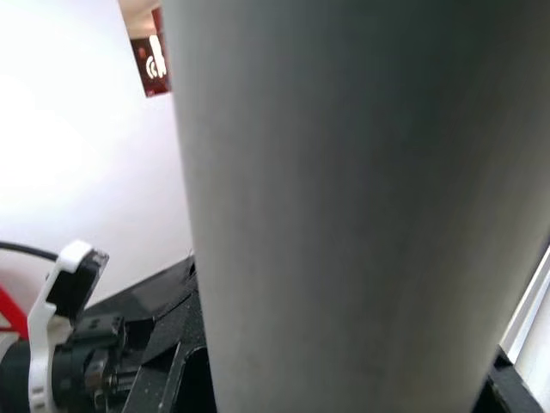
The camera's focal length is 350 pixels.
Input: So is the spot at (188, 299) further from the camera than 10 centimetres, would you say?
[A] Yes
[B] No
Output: [B]
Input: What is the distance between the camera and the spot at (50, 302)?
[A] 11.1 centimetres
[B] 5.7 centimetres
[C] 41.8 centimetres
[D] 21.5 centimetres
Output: [D]
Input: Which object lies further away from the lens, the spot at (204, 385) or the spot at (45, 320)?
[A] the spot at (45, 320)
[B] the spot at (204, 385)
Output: [A]
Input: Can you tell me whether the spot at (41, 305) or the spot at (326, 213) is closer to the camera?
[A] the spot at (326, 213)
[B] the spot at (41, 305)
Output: [A]
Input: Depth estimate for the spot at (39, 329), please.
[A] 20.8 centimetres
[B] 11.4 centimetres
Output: [A]
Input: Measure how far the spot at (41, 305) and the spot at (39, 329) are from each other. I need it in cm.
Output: 1.4 centimetres
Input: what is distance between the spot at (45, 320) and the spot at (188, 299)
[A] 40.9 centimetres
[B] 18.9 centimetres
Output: [B]
